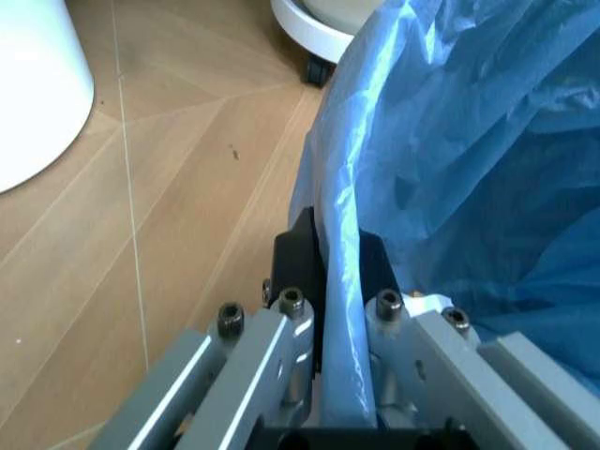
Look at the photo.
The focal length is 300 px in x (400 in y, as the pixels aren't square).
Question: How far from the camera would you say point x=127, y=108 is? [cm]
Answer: 60.6 cm.

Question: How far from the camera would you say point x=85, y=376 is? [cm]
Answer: 39.7 cm.

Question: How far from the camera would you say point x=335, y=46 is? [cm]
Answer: 60.3 cm.

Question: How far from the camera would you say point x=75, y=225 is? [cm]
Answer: 48.7 cm.

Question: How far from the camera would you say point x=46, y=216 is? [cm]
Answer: 48.9 cm.

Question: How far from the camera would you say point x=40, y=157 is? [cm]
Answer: 50.6 cm.

